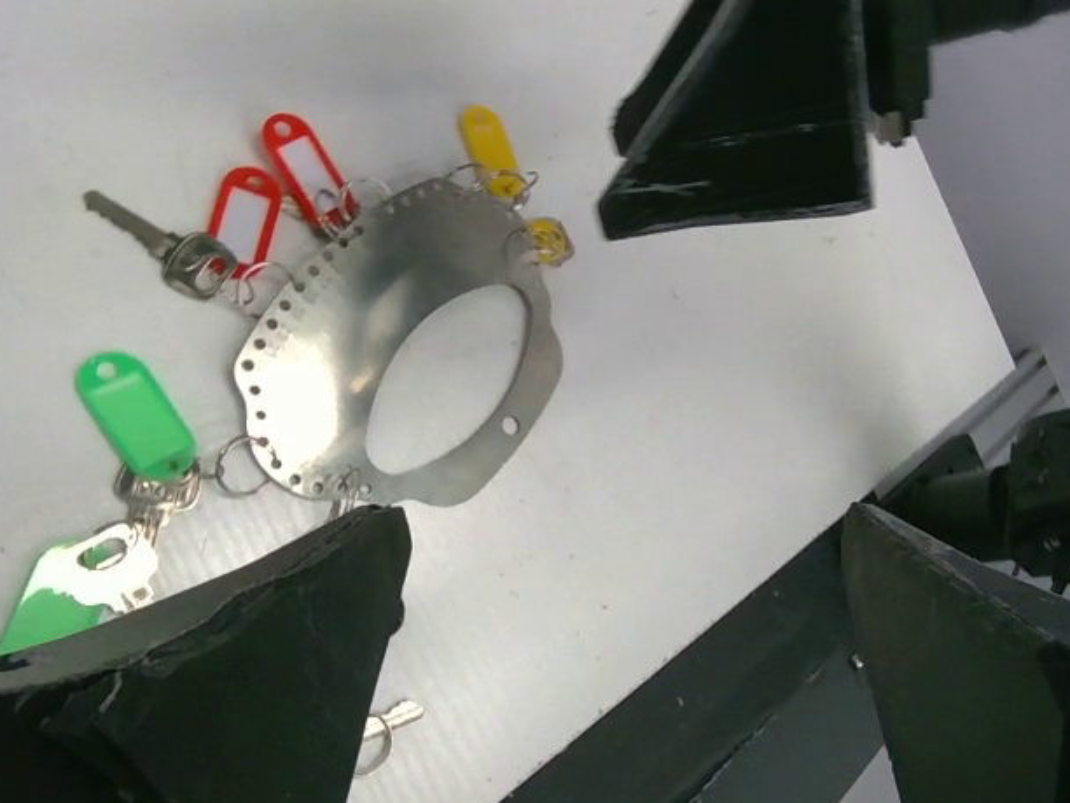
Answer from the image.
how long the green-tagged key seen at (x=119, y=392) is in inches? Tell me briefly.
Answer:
Tip to tip, the green-tagged key seen at (x=119, y=392) measures about 1.9 in.
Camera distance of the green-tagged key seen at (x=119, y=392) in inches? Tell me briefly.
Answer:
The green-tagged key seen at (x=119, y=392) sits 10.3 in from the camera.
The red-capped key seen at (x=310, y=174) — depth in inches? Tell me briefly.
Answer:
The red-capped key seen at (x=310, y=174) appears at a camera distance of 12.8 in.
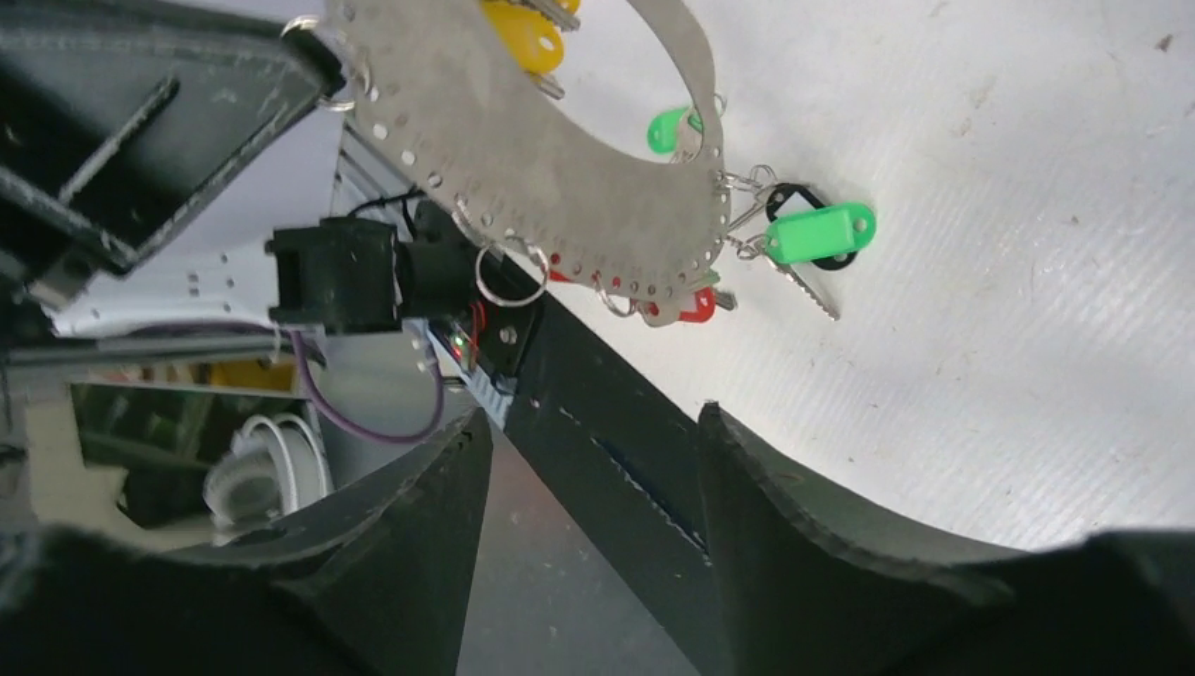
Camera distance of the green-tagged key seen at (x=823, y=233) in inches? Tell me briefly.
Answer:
The green-tagged key seen at (x=823, y=233) sits 10.7 in from the camera.
